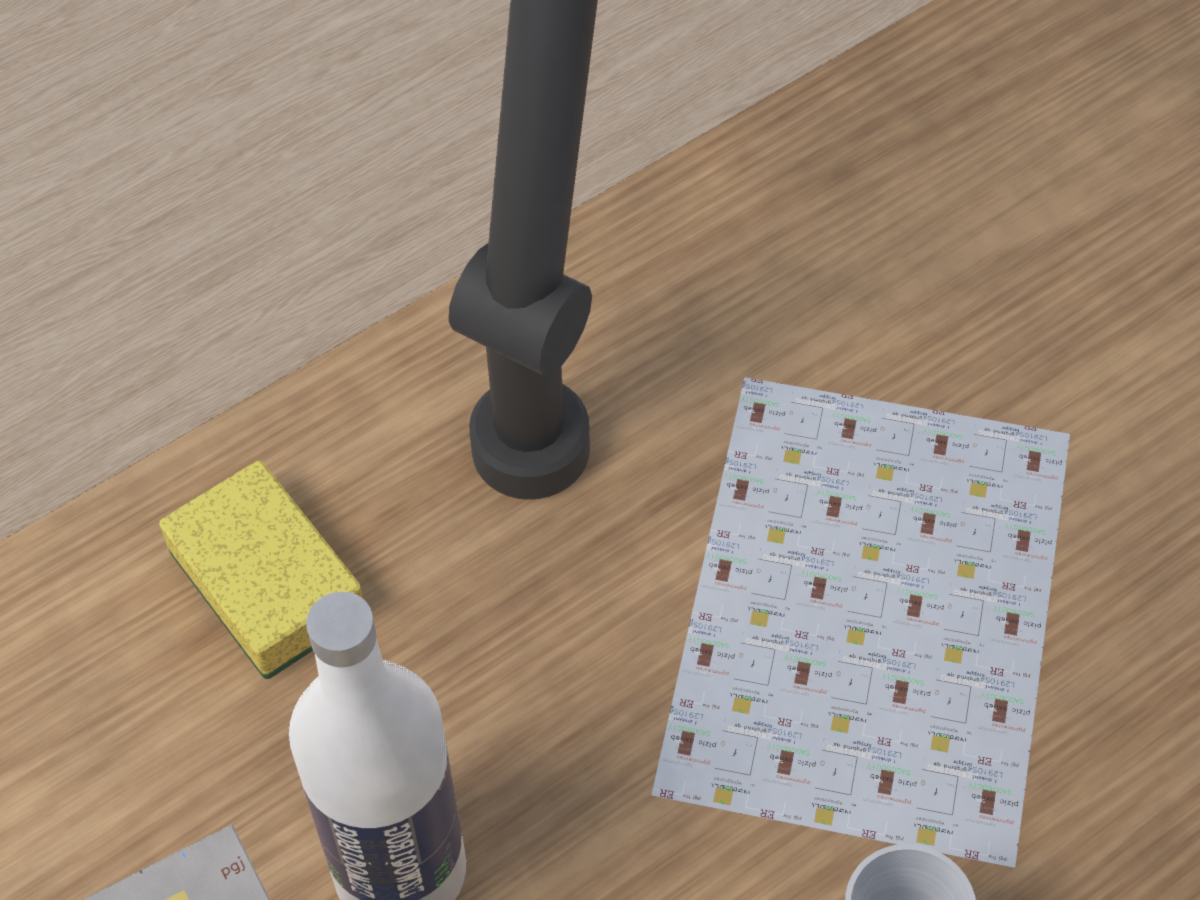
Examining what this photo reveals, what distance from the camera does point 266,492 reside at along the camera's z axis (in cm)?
133.7

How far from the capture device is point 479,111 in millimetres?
2495

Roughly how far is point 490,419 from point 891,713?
305 mm

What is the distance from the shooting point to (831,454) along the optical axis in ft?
4.560

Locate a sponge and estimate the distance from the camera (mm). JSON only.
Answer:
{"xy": [256, 564], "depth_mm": 1310}

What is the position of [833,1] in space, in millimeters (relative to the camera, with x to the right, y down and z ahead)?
(274, -526, 2577)

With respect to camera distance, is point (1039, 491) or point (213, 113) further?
point (213, 113)

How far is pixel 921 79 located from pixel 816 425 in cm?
30.4

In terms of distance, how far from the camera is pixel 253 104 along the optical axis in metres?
2.505

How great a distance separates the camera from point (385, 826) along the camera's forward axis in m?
1.101

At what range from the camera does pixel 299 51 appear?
2547 mm

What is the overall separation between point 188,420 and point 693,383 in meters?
0.987

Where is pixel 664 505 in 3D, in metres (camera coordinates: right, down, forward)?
(0.040, 0.035, 1.372)

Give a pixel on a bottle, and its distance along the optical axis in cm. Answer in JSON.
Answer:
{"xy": [375, 765], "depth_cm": 105.9}

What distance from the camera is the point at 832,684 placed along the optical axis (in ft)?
4.281

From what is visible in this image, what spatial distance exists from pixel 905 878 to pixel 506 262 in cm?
40.0

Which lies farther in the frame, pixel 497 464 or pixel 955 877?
pixel 497 464

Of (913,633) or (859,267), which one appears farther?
(859,267)

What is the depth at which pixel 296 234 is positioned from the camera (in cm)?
240.5
